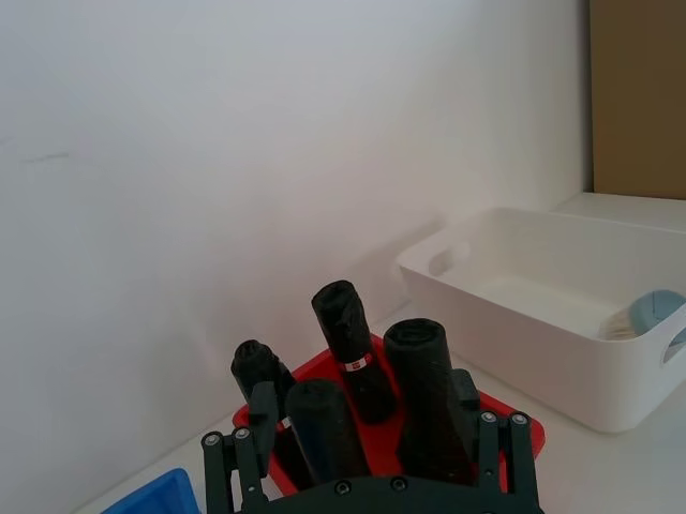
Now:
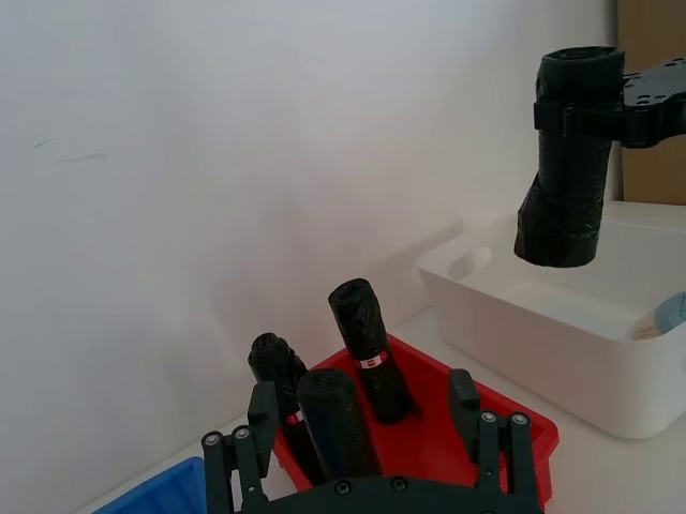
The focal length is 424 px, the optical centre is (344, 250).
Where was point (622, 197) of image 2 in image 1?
[592, 188]
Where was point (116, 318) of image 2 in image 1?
[88, 327]
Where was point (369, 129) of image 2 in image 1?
[347, 125]
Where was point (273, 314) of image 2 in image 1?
[253, 316]
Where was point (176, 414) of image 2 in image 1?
[155, 423]
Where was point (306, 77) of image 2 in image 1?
[282, 72]
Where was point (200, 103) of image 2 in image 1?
[172, 99]
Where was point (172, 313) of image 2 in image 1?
[147, 319]
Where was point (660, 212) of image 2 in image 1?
[629, 204]
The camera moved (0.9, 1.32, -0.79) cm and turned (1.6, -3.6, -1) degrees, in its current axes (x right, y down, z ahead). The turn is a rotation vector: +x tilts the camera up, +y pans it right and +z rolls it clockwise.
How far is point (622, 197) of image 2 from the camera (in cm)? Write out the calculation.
In image 1: (592, 188)
Lens distortion: small
Corrected for the turn = (592, 188) rotated by (-1.6, 3.6, 1) degrees = (629, 203)
Disparity in x = 629 - 622 = 7 px, too small to triangulate
Estimated depth: about 82.8 cm
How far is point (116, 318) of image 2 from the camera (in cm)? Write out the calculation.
In image 1: (88, 327)
Lens distortion: small
Corrected for the turn = (88, 327) rotated by (-1.6, 3.6, 1) degrees = (121, 332)
Disparity in y = 332 - 318 = 14 px
Pixels from centre = 332 - 250 = 82 px
Depth = (focal length * move down - pixels from centre * move ahead) / disparity = (424 * 1.32 - 82 * (-0.79)) / 14 = (559.68 - (-64.78)) / 14 = 624.46 / 14 = 44.6 cm
